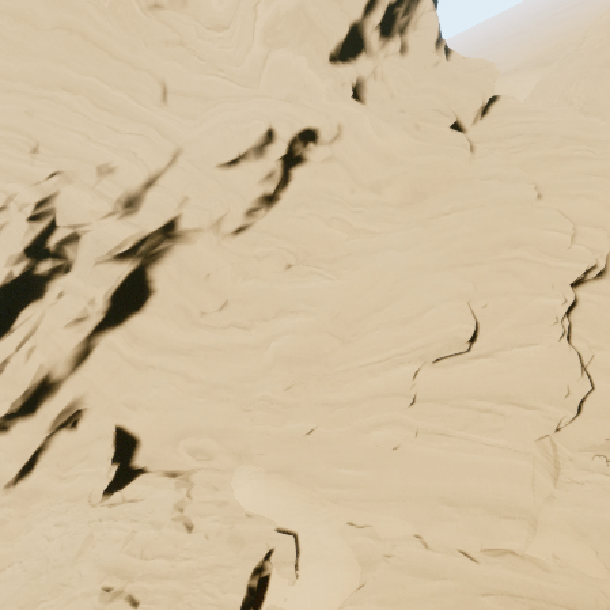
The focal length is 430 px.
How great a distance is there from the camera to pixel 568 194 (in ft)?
69.1

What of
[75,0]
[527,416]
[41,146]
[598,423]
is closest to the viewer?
[527,416]

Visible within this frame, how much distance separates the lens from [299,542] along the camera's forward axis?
1844 cm

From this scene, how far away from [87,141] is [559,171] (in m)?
24.5

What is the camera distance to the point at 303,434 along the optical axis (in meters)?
20.3

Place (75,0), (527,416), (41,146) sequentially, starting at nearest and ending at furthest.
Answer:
(527,416) → (41,146) → (75,0)

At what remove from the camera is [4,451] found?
2478 cm

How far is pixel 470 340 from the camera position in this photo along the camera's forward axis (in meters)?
18.8

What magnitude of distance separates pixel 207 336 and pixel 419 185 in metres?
14.2

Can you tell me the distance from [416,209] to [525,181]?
5888mm

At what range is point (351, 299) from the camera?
22184 mm

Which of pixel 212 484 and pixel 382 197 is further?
pixel 382 197

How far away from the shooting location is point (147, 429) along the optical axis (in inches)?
951

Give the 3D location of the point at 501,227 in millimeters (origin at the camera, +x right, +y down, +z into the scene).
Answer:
(9692, -3819, 20150)

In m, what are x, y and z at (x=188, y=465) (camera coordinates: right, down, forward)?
(-5.80, 8.06, 23.83)

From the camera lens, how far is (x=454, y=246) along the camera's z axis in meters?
20.8

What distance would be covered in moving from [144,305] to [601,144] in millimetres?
26692

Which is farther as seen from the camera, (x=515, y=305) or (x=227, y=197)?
(x=227, y=197)

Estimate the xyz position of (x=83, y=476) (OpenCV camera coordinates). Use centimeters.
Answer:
(-1077, 832, 2371)

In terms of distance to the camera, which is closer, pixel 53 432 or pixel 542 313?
pixel 542 313

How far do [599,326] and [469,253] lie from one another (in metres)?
6.93

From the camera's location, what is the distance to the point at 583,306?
19322 millimetres

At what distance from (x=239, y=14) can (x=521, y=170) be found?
18.0 metres
